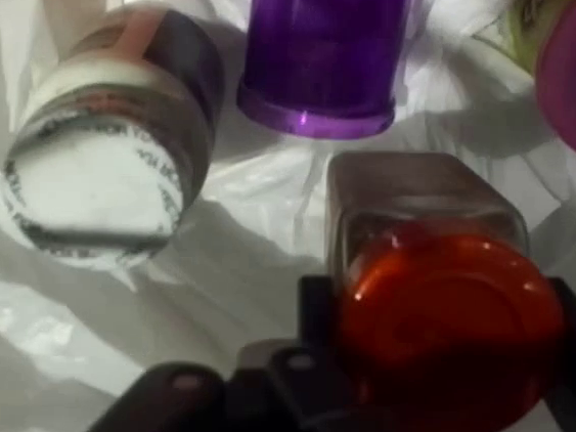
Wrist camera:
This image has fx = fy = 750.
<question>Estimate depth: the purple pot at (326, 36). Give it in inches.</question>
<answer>7.6 in</answer>
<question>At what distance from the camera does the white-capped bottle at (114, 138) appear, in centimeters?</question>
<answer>15.8 cm</answer>
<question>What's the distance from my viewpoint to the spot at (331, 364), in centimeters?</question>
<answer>12.4 cm</answer>
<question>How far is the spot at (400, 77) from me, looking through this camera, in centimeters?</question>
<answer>22.7 cm</answer>
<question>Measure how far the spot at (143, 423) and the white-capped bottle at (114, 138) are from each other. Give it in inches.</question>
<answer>2.8 in</answer>
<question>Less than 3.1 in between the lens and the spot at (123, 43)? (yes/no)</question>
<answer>no</answer>
